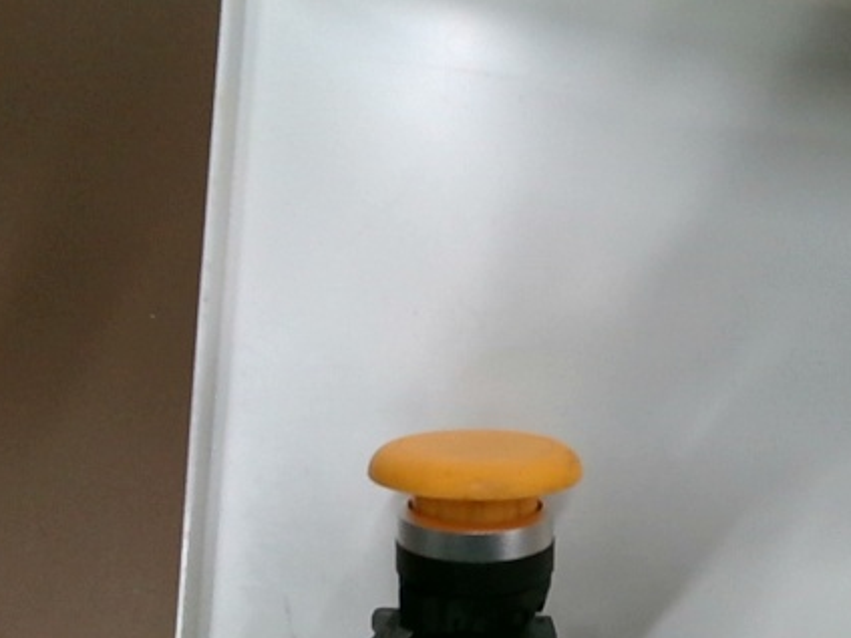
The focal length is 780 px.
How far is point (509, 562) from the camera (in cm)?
13.7
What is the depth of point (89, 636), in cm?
41.3
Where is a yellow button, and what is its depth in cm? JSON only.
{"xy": [467, 477], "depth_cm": 13.6}
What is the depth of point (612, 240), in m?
0.17
